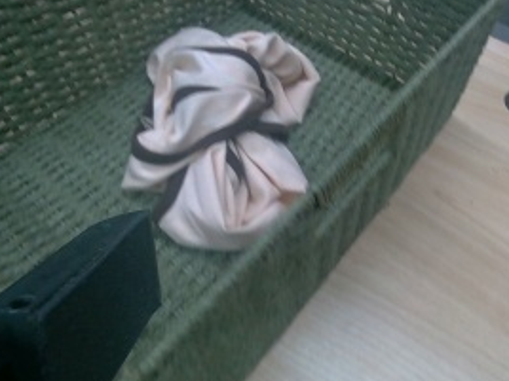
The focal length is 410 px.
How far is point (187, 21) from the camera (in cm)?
39.9
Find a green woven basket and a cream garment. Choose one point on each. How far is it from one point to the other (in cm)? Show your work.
Green woven basket: pixel (35, 40), depth ≈ 29.0 cm
Cream garment: pixel (236, 82), depth ≈ 29.2 cm
Gap in the image plane ≈ 14.6 cm
Depth gap = 29.2 - 29.0 = 0.2 cm
Straight-line distance = sqrt(gap in the image plane^2 + depth gap^2) = sqrt(14.6^2 + 0.2^2) = 14.6 cm
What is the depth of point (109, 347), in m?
0.07
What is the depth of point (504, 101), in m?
0.41
